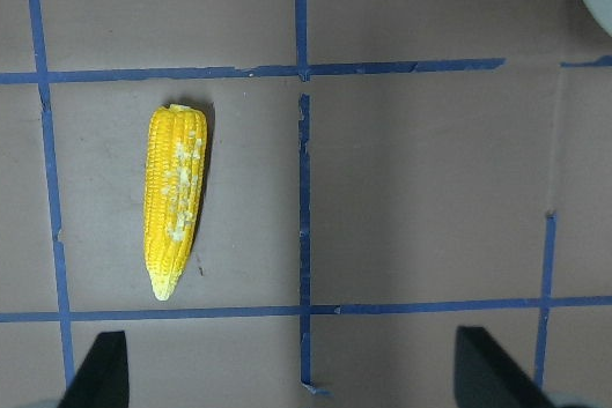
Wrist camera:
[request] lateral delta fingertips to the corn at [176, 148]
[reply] 7.4 centimetres to the left
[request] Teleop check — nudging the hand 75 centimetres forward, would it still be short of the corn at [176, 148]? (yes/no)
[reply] no
